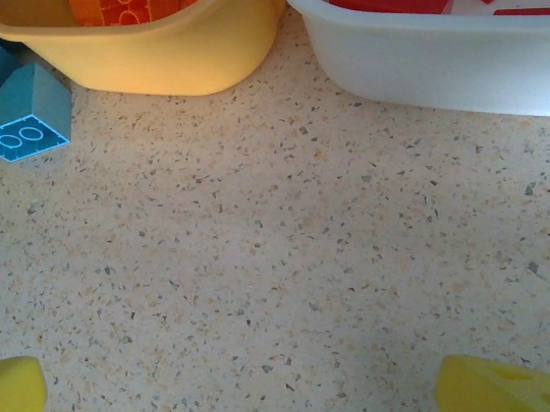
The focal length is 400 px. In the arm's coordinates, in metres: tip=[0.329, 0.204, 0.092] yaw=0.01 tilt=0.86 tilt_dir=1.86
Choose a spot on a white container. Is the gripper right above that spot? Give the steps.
White container: at (479, 61)
Where the gripper would land: (297, 376)
Gap right in the picture ≈ 0.075 m
Gap up in the picture ≈ 0.096 m
Picture right, in the arm's axes = (cos(yaw), sin(yaw)) = (cos(0.01), sin(0.01)) = (1.000, 0.010)
Picture up, in the arm's axes = (-sin(yaw), cos(yaw)) = (-0.010, 1.000)
Move = gap right × picture right + gap up × picture up = 0.075 × (1.000, 0.010) + 0.096 × (-0.010, 1.000) = (0.074, 0.097) m
Goal = tip + move = (0.329, 0.204) + (0.074, 0.097) = (0.403, 0.301) m
Distance to move = √(0.074² + 0.097²) = 0.122 m
Lined up (within 0.02 m)? 0.122 ≥ 0.02, so no
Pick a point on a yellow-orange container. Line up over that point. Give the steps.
Yellow-orange container: at (194, 52)
Where the gripper would land: (297, 376)
Gap right in the picture ≈ -0.030 m
Gap up in the picture ≈ 0.134 m
Picture right, in the arm's axes = (cos(yaw), sin(yaw)) = (cos(0.01), sin(0.01)) = (1.000, 0.010)
Picture up, in the arm's axes = (-sin(yaw), cos(yaw)) = (-0.010, 1.000)
Move = gap right × picture right + gap up × picture up = -0.030 × (1.000, 0.010) + 0.134 × (-0.010, 1.000) = (-0.031, 0.134) m
Goal = tip + move = (0.329, 0.204) + (-0.031, 0.134) = (0.298, 0.338) m
Distance to move = √((-0.031)² + 0.134²) = 0.138 m
Lined up before the move (within 0.02 m)? 0.138 ≥ 0.02, so no
